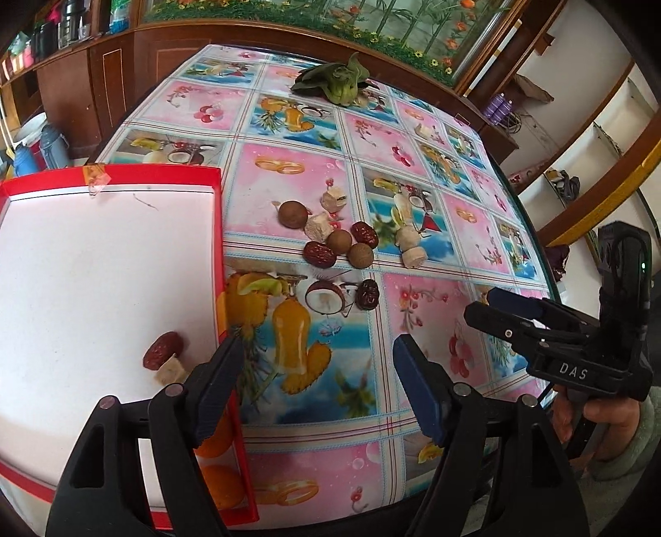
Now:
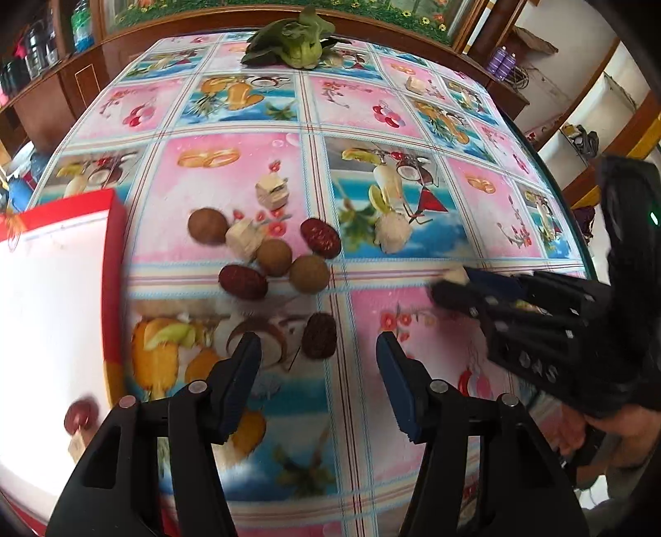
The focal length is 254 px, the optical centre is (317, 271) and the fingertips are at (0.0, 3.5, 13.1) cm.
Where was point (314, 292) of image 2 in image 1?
[361, 268]
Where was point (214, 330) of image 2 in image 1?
[296, 285]
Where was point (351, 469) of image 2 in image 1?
[386, 393]
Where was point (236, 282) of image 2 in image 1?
[319, 254]
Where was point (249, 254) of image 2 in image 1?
[325, 237]
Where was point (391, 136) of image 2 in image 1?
[404, 173]
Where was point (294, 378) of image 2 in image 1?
[349, 322]
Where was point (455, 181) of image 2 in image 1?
[448, 211]
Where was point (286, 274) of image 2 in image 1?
[345, 254]
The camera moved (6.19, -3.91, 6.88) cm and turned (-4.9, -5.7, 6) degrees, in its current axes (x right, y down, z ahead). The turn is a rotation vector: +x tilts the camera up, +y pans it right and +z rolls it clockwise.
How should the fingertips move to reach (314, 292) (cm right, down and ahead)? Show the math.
In image 1: (361, 268)
Lens distortion: small
Without the rotation = (361, 268) rotated by (4.9, 5.7, -6) degrees = (386, 240)
Parallax in x = 386 - 314 = 72 px
Pixels from centre = 386 - 317 = 69 px
Depth = (focal length · move right - pixels from centre · move ahead) / parallax = (254 · 6.19 - 69 · 6.88) / 72 = (1572.26 - 474.72) / 72 = 1097.54 / 72 = 15.2 cm
Right of the camera = (x - centre x) · depth / focal length = (314 - 317) · 15.2 / 254 = -0.2 cm
Down from the camera = (y - centre y) · depth / focal length = (292 - 271) · 15.2 / 254 = 1.3 cm
From the fingertips = (right, down, depth) - fingertips = (-0.2, 1.3, 15.2) - (0.0, 3.5, 13.1) = (-0.2, -2.2, 2.1) cm
Between the fingers? no
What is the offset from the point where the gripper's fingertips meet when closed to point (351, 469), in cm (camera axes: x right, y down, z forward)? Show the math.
In image 1: (386, 393)
Lens distortion: too large to triangulate
Estimated depth ≈ 11.3 cm
Right of the camera ≈ 2.0 cm
Down from the camera ≈ 11.4 cm
From the fingertips = (right, down, depth) - fingertips = (2.0, 11.4, 11.3) - (0.0, 3.5, 13.1) = (2.0, 7.9, -1.8) cm
Between the fingers? no
